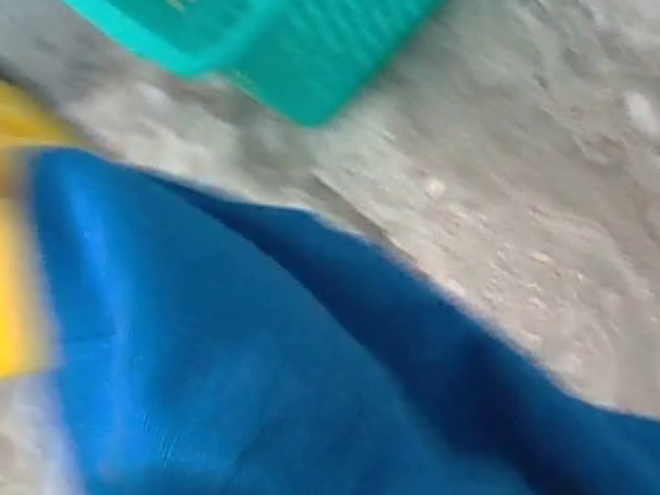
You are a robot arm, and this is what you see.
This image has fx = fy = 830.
**Is it pixel (580, 346) or pixel (458, 76) that's farther from the camera?
(a) pixel (580, 346)
(b) pixel (458, 76)**
b

**Given pixel (376, 34) and pixel (566, 260), return the one closer to the camera.
(a) pixel (566, 260)
(b) pixel (376, 34)**
a

**Can you tell how far pixel (199, 152) is from the camera?
(a) 38.9 inches
(b) 22.5 inches**
b

**Calculate the distance from pixel (566, 260) to pixel (199, 152).
(a) 17.3 inches
(b) 11.1 inches
(c) 27.0 inches**
b

**Please report the distance between the lens and pixel (150, 121).
(a) 24.5 inches
(b) 51.1 inches**
a

